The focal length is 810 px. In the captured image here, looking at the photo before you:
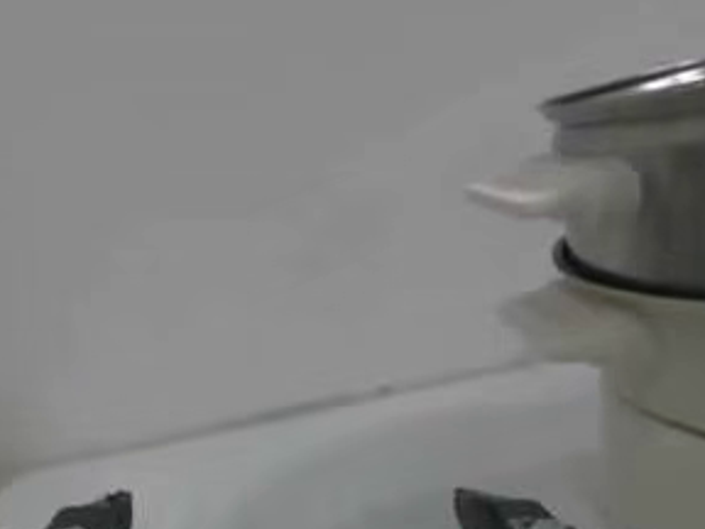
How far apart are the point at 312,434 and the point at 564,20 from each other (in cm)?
36.9

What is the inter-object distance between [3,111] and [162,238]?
15.8 centimetres

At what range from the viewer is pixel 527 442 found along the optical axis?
1.813ft

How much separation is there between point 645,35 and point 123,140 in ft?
1.336

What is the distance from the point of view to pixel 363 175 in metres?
0.649

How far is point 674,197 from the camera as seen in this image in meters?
0.295

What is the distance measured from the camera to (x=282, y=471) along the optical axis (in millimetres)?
571

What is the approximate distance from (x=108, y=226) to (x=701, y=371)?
46.6 centimetres

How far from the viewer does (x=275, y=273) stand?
0.657 metres

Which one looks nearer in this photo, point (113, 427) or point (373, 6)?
point (373, 6)

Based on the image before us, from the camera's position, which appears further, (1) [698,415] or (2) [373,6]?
(2) [373,6]

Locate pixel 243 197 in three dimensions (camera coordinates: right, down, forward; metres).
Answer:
(-0.088, -0.053, 0.643)

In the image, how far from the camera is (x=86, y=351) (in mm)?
654

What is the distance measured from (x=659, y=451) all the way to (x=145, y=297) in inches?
17.00

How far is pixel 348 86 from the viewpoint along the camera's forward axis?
63.5 centimetres

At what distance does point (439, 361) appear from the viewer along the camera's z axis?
27.01 inches

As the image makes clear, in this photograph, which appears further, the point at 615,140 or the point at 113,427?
the point at 113,427

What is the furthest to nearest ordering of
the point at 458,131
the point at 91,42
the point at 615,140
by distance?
the point at 458,131, the point at 91,42, the point at 615,140

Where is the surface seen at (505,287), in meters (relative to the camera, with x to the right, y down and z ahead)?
(0.123, 0.020, 0.680)

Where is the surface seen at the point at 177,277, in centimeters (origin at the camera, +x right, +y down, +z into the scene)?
(-14.4, 1.1, 65.0)

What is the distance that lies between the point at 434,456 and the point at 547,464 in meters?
0.075

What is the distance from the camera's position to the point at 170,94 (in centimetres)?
62.1

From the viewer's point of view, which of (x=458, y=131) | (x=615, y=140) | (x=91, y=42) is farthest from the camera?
(x=458, y=131)
